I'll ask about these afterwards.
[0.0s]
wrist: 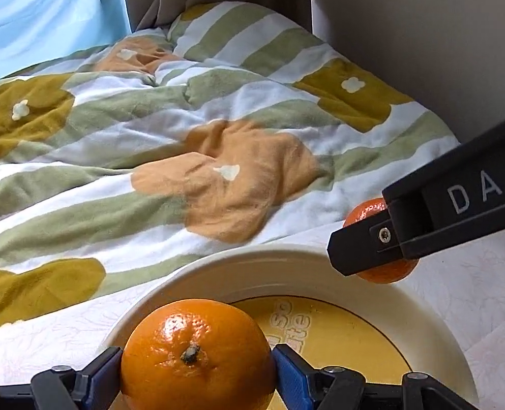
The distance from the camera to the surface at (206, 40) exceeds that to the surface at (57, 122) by 0.294 m.
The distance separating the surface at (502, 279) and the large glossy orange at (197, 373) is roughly 0.259 m.
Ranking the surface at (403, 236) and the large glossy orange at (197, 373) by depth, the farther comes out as the large glossy orange at (197, 373).
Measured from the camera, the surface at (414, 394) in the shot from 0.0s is 0.083 m away.
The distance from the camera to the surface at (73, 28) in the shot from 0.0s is 1.112 m.
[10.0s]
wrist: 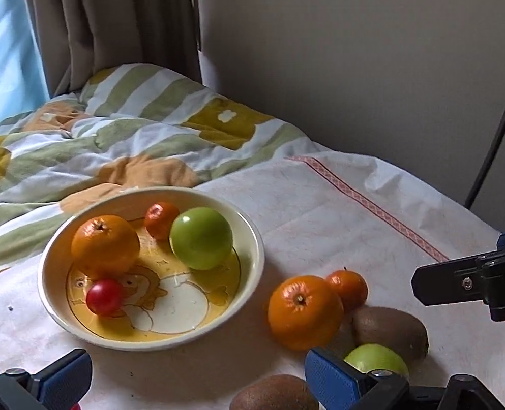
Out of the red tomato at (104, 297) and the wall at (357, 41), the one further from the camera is the wall.
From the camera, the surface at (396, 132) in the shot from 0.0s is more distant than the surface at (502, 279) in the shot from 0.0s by 0.408 m.
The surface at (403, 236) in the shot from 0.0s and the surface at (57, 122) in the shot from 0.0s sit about 0.705 m from each other.
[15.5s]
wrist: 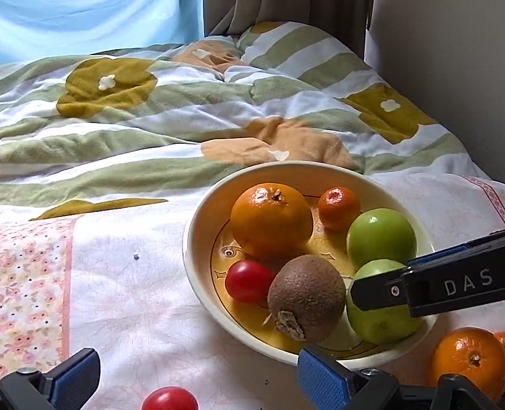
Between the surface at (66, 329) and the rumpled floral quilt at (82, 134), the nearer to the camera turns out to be the surface at (66, 329).
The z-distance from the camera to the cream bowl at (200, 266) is 0.268 m.
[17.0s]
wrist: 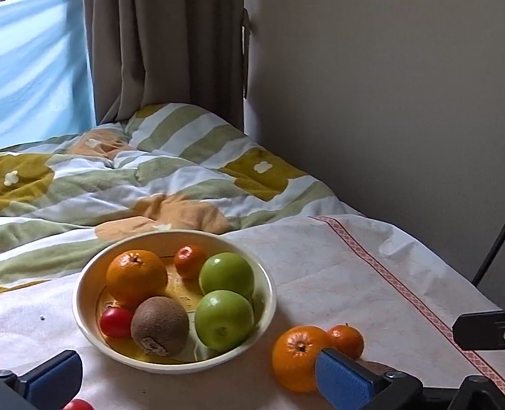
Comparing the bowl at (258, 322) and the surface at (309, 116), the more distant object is the surface at (309, 116).
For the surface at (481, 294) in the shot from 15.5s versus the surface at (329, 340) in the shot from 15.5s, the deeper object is the surface at (329, 340) in the shot from 15.5s.
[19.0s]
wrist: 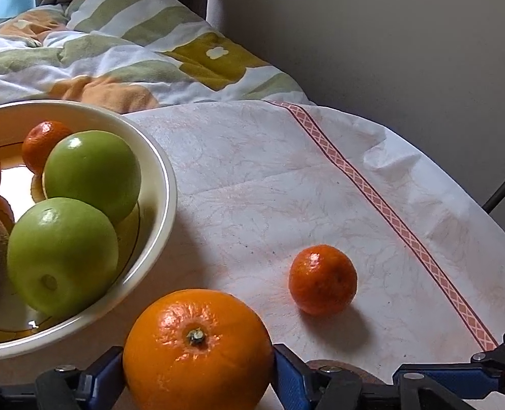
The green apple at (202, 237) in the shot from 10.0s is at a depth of 0.320 m.
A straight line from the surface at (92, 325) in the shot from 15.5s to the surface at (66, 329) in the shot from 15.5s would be 0.021 m long.
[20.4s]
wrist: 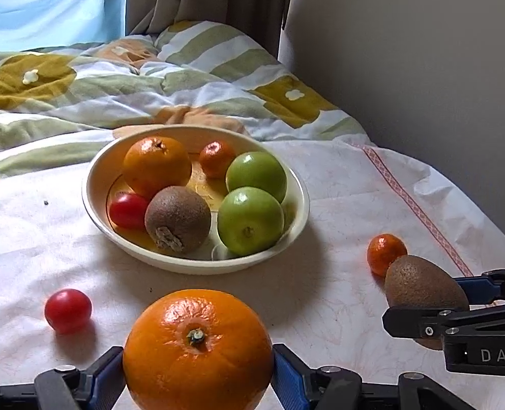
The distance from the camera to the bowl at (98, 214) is 0.283 m.
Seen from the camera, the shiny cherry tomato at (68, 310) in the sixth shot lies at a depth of 0.225 m.
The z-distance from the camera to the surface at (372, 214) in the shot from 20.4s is 0.413 m.
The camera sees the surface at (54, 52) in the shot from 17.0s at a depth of 1.304 m.
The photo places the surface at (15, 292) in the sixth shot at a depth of 0.246 m.
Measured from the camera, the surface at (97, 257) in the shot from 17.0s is 0.388 m away.
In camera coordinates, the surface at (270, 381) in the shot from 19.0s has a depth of 0.127 m.
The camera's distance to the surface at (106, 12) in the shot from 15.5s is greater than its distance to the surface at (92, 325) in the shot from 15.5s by 0.999 m.
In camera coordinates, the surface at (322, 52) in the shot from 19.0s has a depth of 0.962 m.
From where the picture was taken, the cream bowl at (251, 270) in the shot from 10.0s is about 0.324 m away.
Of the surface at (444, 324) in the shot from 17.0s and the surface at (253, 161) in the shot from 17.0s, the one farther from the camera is the surface at (253, 161) in the shot from 17.0s.
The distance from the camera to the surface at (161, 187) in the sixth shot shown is 0.326 m.
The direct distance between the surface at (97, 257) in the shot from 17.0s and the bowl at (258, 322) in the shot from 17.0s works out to 0.189 m.
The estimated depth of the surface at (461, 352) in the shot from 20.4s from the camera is 0.141 m.
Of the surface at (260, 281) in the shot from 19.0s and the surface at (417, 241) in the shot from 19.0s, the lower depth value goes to the surface at (260, 281) in the shot from 19.0s.
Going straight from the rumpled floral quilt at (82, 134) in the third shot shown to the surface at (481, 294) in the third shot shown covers 0.781 m.
